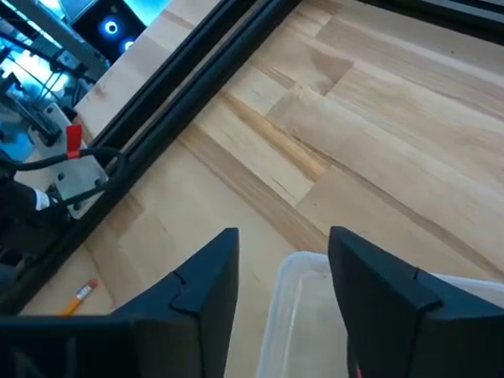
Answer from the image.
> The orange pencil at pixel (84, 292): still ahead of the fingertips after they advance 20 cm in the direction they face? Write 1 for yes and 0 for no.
0
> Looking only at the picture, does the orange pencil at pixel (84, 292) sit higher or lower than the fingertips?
Lower
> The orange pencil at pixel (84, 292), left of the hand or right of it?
Left
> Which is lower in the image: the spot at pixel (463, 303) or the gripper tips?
The spot at pixel (463, 303)
